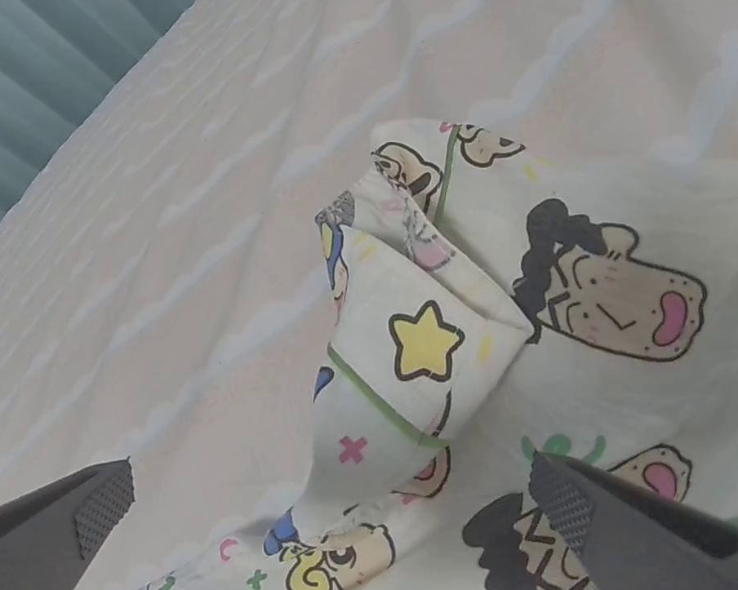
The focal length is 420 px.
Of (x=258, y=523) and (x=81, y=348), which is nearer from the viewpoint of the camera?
(x=258, y=523)

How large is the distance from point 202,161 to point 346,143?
15.5cm

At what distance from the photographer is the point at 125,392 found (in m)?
0.229

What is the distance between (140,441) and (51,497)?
16.6 cm

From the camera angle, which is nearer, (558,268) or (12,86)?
(558,268)

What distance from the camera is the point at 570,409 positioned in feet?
0.333

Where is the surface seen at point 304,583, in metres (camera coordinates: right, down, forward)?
(-0.018, 0.091, 0.119)

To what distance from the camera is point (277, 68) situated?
1.028ft

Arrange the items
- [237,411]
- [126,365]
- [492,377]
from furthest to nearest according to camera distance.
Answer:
[126,365] → [237,411] → [492,377]

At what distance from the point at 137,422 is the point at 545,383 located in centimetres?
20.8

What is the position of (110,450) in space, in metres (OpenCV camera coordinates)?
(-0.147, 0.094, 0.212)

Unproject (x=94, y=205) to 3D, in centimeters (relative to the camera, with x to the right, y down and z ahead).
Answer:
(-32.1, -10.1, 42.5)

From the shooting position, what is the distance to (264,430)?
16.8 cm

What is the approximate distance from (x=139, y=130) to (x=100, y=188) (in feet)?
0.302

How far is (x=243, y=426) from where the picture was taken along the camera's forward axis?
175mm

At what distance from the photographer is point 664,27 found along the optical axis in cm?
13.6

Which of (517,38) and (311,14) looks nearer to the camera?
(517,38)

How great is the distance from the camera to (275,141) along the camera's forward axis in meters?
0.264

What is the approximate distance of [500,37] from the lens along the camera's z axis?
18.8cm

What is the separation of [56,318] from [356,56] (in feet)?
1.160

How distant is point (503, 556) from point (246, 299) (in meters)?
0.160

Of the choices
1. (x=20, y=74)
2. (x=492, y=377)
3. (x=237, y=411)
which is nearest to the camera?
(x=492, y=377)

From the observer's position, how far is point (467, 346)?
0.380ft
